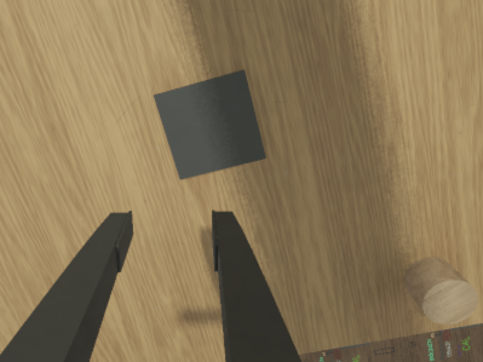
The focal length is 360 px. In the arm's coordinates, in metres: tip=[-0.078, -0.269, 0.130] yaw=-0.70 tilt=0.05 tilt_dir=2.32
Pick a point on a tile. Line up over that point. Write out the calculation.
Tile: at (211, 125)
Spot straight below the gripper: (192, 139)
Gap right in the image ≈ 0.012 m
Gap up in the image ≈ 0.010 m
Image right, in the arm's axes = (cos(yaw), sin(yaw)) = (cos(-0.70), sin(-0.70)) = (0.765, -0.644)
Image up, in the arm's axes = (-sin(yaw), cos(yaw)) = (0.644, 0.765)
Move = gap right × image right + gap up × image up = 0.012 × (0.765, -0.644) + 0.010 × (0.644, 0.765) = (0.016, 0.000) m
Target = tip + move = (-0.078, -0.269) + (0.016, 0.000) = (-0.062, -0.269) m
Length of the move = √(0.016² + 0.000²) = 0.016 m
Lined up already (within 0.02 m)? 0.016 < 0.02, so yes
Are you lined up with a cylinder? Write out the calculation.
Cylinder: at (440, 291)
Spot straight below the gripper: (192, 139)
Gap right in the image ≈ 0.164 m
Gap up in the image ≈ -0.096 m
Image right, in the arm's axes = (cos(yaw), sin(yaw)) = (cos(-0.70), sin(-0.70)) = (0.765, -0.644)
Image up, in the arm's axes = (-sin(yaw), cos(yaw)) = (0.644, 0.765)
Move = gap right × image right + gap up × image up = 0.164 × (0.765, -0.644) + (-0.096) × (0.644, 0.765) = (0.064, -0.179) m
Target = tip + move = (-0.078, -0.269) + (0.064, -0.179) = (-0.014, -0.448) m
Length of the move = √(0.064² + (-0.179)²) = 0.190 m
Lined up (within 0.02 m)? 0.190 ≥ 0.02, so no
